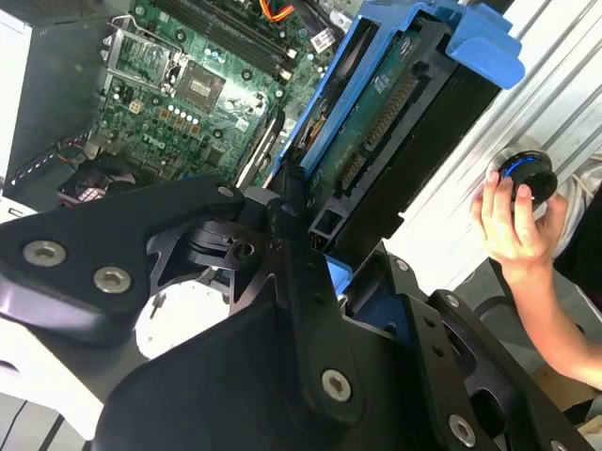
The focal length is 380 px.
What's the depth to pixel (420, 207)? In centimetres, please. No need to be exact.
About 50cm from the camera.

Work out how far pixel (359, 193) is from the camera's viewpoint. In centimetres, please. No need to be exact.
I'd say 11cm.

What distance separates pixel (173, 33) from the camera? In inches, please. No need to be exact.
15in from the camera.

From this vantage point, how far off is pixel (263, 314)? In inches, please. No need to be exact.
The depth is 3in.

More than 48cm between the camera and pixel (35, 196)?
no

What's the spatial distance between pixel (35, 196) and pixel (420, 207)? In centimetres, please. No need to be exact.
I get 43cm.

